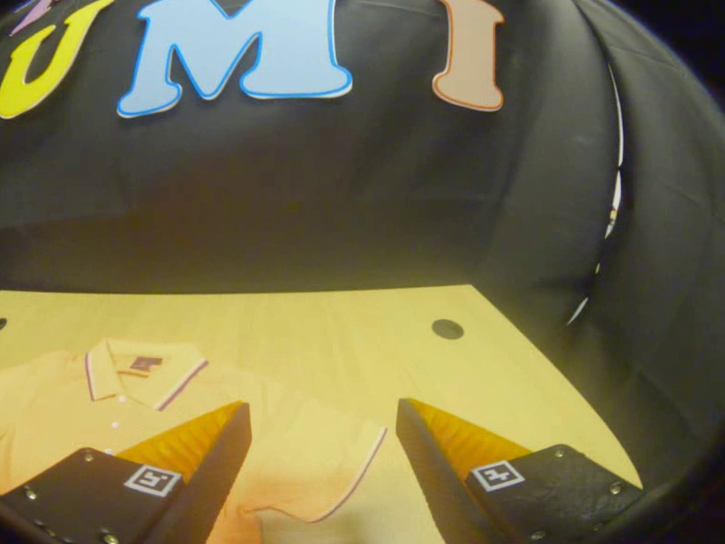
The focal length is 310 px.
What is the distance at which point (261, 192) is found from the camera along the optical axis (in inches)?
15.74

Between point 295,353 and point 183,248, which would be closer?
point 295,353

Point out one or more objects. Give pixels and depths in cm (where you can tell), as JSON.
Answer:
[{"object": "square black-and-white marker", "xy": [152, 479], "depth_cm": 5.0}, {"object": "small dark label", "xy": [144, 362], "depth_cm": 28.9}, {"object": "table", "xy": [329, 325], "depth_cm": 43.3}, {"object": "shirt", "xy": [67, 400]}]

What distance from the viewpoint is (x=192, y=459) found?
7.5 centimetres

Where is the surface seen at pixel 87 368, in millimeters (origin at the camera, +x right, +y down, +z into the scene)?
(-345, 141, 242)

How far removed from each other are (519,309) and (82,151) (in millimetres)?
886

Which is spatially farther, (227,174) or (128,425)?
(227,174)

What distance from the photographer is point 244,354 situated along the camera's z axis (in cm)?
35.4

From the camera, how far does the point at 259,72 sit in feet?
0.996

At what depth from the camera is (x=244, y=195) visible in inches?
15.58

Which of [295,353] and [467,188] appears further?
[467,188]

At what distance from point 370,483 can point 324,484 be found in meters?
0.042

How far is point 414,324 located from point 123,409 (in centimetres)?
42.2

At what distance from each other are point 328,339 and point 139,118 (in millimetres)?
465

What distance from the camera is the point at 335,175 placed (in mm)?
416

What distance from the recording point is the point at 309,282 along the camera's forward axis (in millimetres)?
503

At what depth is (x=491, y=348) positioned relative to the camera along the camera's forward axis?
417 millimetres

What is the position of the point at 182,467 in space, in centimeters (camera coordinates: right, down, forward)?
(-5.8, 7.7, 6.7)
